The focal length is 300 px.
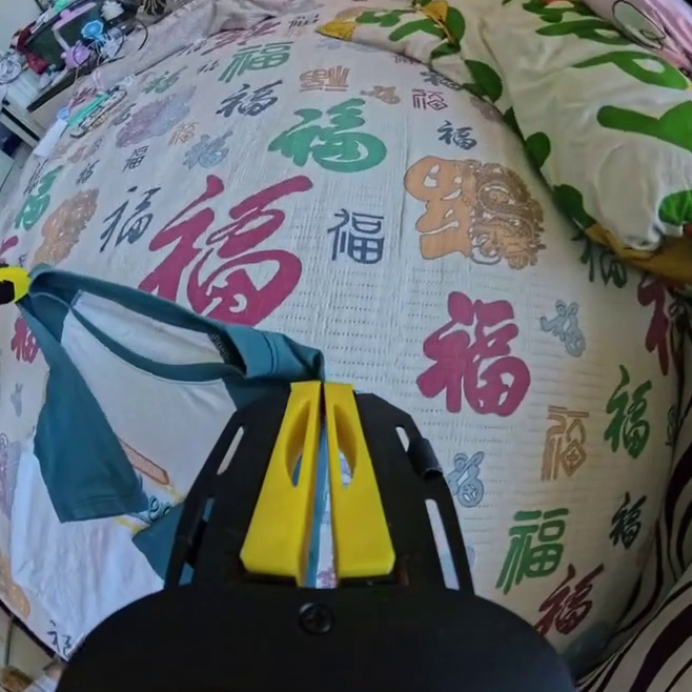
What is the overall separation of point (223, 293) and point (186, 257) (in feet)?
0.238

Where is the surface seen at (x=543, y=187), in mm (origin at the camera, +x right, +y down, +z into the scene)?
(259, -216, 318)

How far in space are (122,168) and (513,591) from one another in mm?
794

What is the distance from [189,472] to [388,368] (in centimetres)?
21.9

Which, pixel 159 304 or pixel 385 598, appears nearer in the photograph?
pixel 385 598

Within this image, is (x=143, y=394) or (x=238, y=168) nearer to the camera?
(x=143, y=394)

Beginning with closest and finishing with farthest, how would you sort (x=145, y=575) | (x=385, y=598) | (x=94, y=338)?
(x=385, y=598), (x=145, y=575), (x=94, y=338)

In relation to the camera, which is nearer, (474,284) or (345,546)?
(345,546)

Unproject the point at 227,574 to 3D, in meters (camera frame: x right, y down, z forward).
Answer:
(-0.025, 0.048, 0.047)

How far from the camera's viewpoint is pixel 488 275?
0.951ft

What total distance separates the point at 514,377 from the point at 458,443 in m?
0.088

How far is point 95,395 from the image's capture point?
268mm

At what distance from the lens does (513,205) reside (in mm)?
310

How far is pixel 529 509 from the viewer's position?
24.1 cm

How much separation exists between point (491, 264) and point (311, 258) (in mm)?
187

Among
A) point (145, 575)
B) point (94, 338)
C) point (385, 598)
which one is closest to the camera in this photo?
point (385, 598)

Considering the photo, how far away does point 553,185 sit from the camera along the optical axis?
0.973ft

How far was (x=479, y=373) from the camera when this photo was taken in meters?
0.268

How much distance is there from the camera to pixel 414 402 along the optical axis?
0.262 metres

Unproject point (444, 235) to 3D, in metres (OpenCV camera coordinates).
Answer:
(0.104, -0.119, 0.300)

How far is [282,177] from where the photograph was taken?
31.9 cm

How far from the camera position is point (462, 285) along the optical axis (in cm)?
28.7

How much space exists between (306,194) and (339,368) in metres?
0.199
